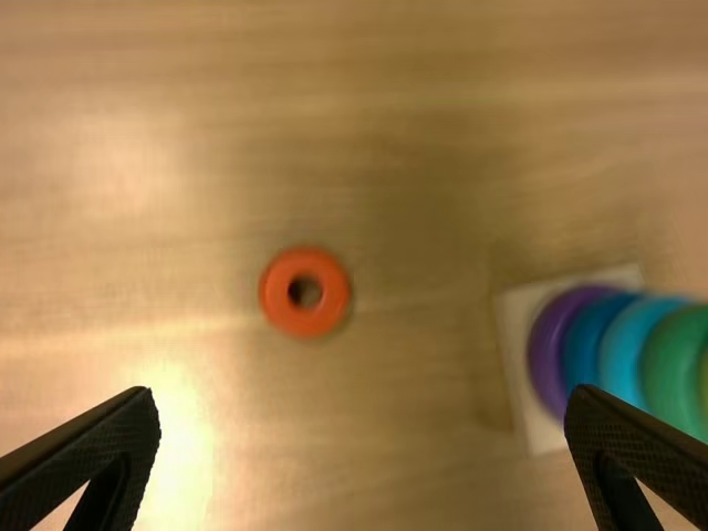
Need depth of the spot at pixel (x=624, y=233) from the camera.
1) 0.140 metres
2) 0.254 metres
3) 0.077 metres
2
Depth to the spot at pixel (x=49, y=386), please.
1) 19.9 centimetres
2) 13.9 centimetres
1
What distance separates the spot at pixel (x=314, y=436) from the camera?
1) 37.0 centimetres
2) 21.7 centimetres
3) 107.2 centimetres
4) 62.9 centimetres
2
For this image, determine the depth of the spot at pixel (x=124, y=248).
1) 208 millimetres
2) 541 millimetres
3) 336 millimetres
1
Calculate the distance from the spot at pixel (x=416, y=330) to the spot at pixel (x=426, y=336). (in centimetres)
0.7 centimetres
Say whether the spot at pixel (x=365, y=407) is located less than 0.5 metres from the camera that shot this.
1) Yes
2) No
1
